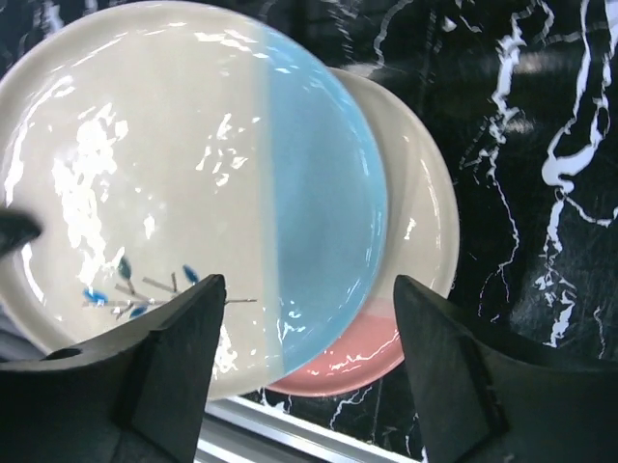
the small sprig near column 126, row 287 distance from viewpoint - 8.1 inches
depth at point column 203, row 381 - 4.8 inches
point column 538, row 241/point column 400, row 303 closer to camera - point column 400, row 303
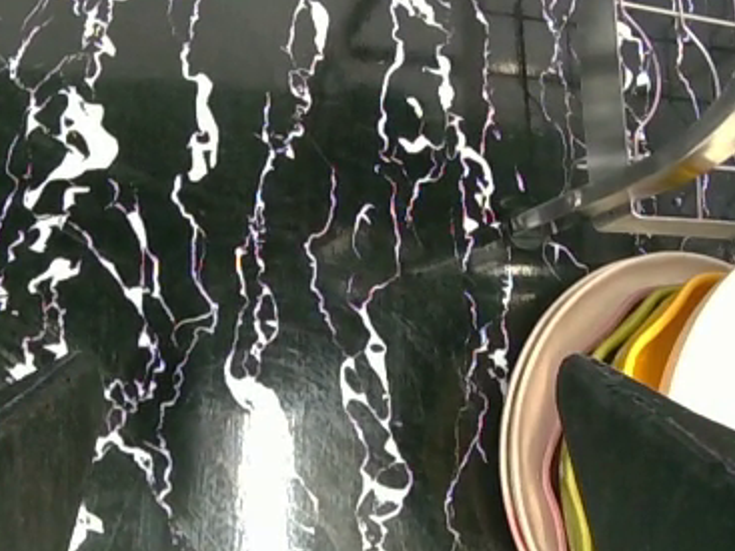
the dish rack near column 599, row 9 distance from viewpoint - 14.4 inches
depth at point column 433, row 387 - 15.2 inches
